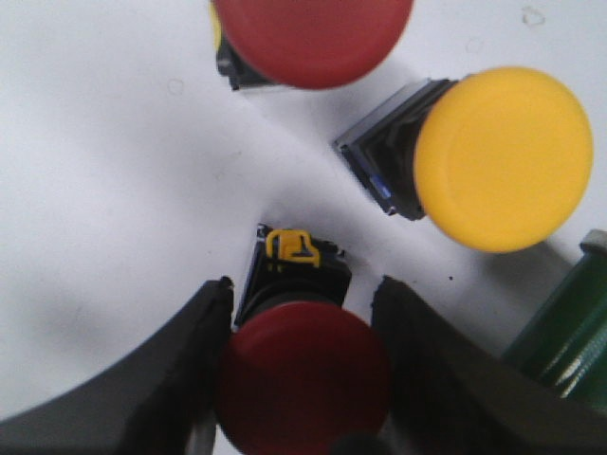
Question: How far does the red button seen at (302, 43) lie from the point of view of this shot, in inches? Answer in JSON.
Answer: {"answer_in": 3.3}

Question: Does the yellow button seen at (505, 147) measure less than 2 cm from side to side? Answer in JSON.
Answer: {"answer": false}

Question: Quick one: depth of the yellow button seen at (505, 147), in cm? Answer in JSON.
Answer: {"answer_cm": 9.5}

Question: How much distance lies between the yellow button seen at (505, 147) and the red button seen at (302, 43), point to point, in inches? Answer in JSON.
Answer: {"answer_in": 1.8}

